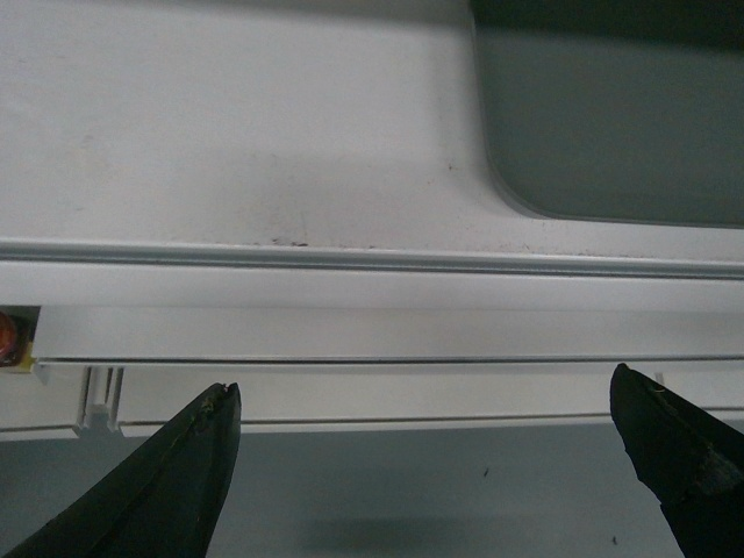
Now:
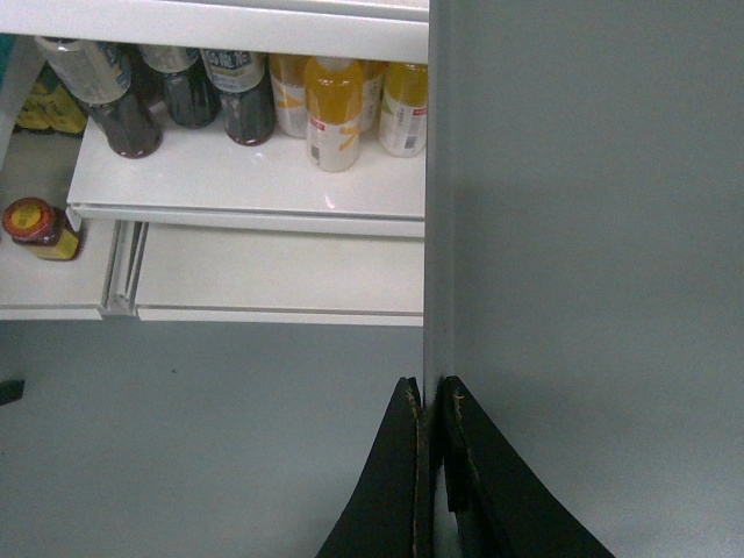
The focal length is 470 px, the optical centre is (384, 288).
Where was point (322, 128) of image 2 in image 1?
hidden
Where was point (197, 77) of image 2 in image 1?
hidden
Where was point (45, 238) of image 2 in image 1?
[8, 361]
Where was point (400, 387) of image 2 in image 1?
on the gripper
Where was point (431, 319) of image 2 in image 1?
moved
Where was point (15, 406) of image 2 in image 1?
out of view
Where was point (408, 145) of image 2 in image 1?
hidden
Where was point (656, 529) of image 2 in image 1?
out of view
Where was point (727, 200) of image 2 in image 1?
out of view
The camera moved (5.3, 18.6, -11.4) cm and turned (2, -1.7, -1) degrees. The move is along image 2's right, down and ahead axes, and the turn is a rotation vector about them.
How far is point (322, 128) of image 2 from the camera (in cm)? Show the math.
Same point in image 1: hidden, so can't triangulate
Depth by eye ≈ 52.3 cm
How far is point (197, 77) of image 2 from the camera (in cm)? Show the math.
Same point in image 1: hidden, so can't triangulate
Depth by eye ≈ 52.2 cm
